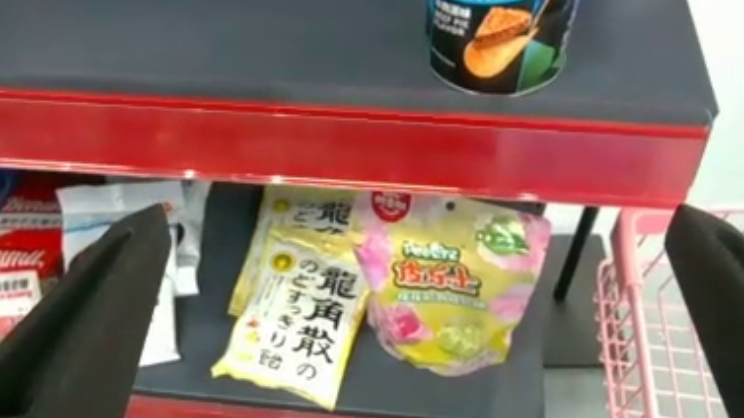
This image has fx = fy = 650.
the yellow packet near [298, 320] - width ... 117 mm
